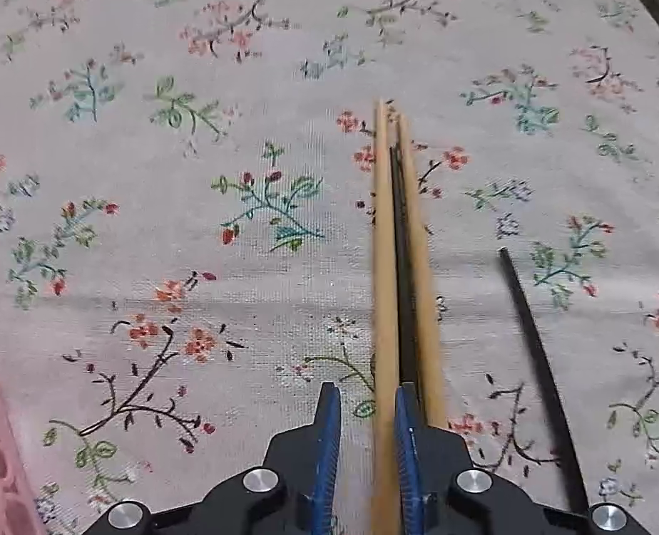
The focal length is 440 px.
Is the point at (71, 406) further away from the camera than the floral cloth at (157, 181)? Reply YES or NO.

NO

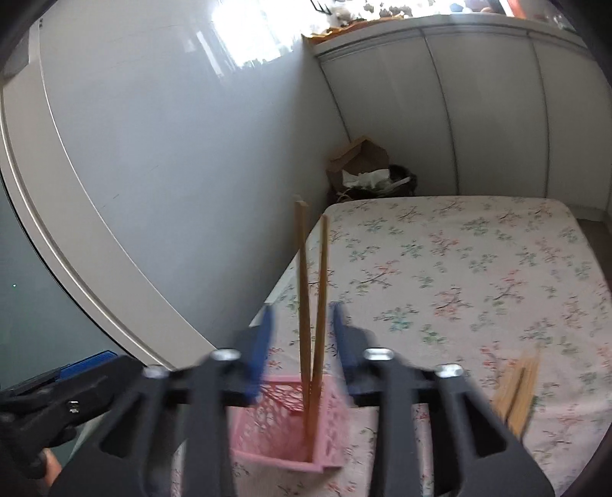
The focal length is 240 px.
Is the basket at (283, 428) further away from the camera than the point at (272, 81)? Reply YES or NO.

NO

